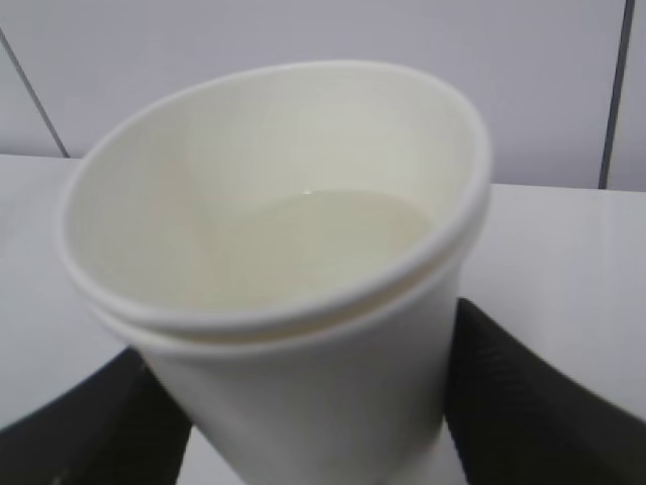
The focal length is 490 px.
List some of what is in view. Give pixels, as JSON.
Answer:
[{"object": "cup", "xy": [303, 333]}]

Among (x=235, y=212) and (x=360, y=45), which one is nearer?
(x=235, y=212)

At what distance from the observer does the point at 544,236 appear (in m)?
0.24

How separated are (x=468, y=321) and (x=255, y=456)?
4.9cm

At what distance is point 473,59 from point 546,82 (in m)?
0.04

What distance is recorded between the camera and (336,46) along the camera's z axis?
0.28 meters

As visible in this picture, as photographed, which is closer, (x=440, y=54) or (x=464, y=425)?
(x=464, y=425)

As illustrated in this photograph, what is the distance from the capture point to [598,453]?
0.06 meters

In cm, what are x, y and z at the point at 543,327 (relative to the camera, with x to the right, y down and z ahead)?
(8.7, 4.1, 19.8)

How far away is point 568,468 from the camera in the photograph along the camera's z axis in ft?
0.23

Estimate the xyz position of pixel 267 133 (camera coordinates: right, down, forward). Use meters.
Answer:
(-0.014, -0.021, 0.117)

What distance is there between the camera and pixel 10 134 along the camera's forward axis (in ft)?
1.46

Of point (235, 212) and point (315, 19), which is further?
point (315, 19)

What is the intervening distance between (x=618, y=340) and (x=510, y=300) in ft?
0.13

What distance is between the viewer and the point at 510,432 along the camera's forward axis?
0.09m

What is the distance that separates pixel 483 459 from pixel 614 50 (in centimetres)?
20.9

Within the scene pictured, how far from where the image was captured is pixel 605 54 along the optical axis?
23.2 cm

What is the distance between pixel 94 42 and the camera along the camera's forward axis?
1.120 feet
